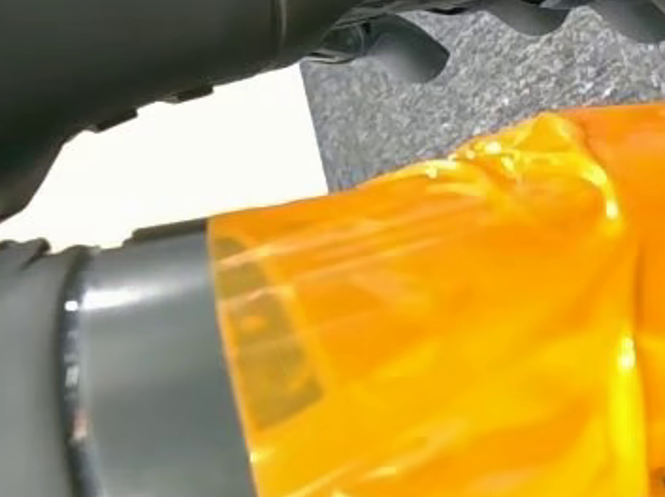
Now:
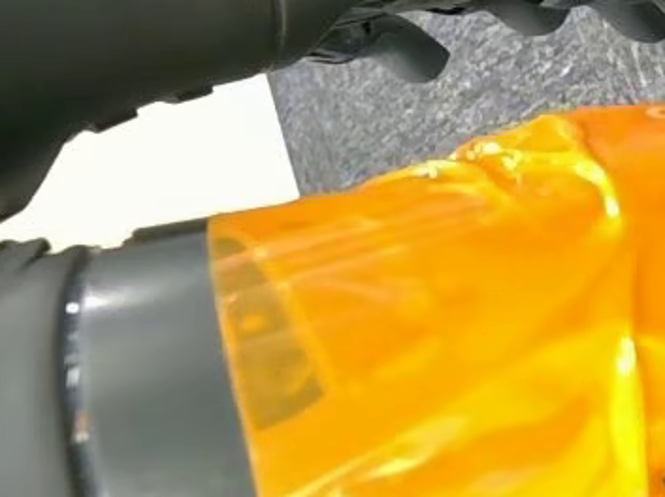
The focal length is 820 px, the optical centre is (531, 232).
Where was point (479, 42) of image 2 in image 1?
[520, 59]
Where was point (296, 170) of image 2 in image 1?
[329, 180]
